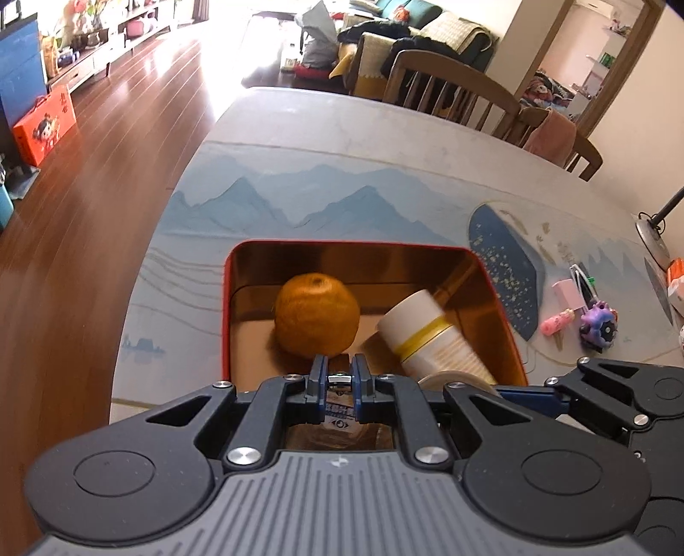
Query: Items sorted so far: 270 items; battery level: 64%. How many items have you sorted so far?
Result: I have sorted 270 items so far.
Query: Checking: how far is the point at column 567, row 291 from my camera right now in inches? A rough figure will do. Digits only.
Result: 13
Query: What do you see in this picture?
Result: My gripper is reaching over a tray of assorted items on a table in a home, with chairs and a wooden floor behind it.
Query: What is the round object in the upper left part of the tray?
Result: An orange citrus fruit.
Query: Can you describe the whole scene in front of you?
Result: I'm looking down at a table covered with a mountain-patterned surface, where a red-rimmed tray holds an orange fruit, a white container with a yellow band and some other items. My dark gripper is over the near side of the tray, and a few small pink and purple objects lie to the right. Beyond the table are wooden chairs, a brown wooden floor and a bright, lived-in room.
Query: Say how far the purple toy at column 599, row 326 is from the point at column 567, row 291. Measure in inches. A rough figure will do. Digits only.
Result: 3
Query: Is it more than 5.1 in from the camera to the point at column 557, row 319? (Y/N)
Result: Y
